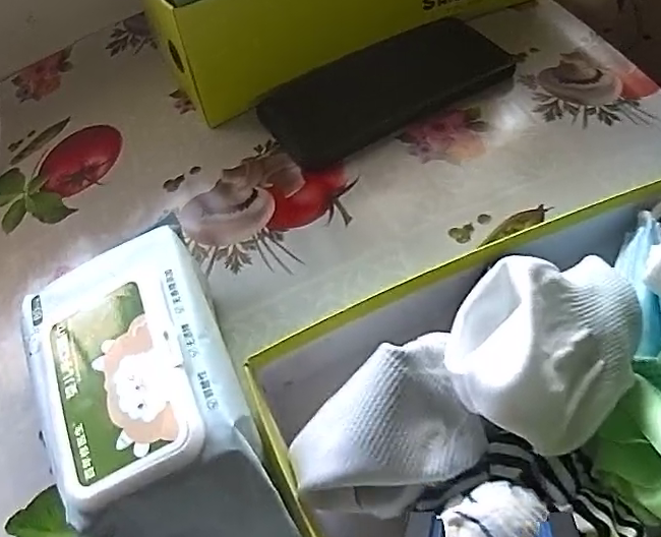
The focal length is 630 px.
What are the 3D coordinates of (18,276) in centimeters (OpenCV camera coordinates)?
(-20.5, -0.3, 37.3)

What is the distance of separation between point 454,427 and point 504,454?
0.03 m

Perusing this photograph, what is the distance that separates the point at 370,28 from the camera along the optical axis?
0.41 metres

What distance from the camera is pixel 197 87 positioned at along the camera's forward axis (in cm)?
38.6

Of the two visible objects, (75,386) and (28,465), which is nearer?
(75,386)

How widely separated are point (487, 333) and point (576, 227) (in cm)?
10.1

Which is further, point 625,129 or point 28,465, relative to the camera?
point 625,129

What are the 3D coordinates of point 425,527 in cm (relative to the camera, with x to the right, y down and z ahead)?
(1.7, 4.8, 10.9)

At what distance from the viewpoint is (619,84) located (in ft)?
1.28

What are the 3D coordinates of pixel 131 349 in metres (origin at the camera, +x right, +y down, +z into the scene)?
(-0.083, 0.030, 0.247)

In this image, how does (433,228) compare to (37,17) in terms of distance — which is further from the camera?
(37,17)

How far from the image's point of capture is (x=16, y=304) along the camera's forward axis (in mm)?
360

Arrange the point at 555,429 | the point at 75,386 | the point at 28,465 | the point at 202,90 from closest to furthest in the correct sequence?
the point at 555,429 < the point at 75,386 < the point at 28,465 < the point at 202,90

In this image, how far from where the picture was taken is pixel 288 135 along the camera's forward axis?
385 millimetres

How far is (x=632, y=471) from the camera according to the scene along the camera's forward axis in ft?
0.74

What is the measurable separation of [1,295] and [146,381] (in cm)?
19.5

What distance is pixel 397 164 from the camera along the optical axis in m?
0.37

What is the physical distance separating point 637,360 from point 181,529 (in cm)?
20.3

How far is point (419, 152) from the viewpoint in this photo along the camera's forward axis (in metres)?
0.37

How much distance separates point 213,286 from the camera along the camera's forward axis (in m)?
0.34

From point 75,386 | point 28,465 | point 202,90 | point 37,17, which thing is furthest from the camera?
point 37,17

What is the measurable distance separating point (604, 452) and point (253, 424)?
0.15 m

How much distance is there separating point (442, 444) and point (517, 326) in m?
0.05
